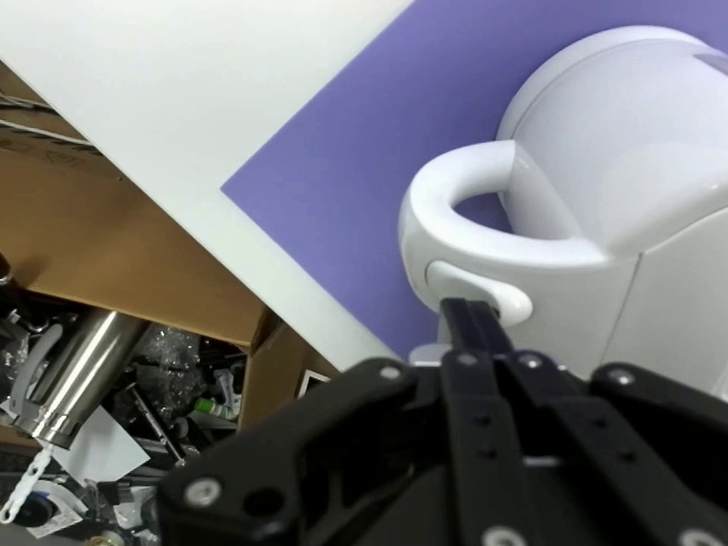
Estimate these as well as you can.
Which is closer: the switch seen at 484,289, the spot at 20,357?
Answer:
Looks like the switch seen at 484,289.
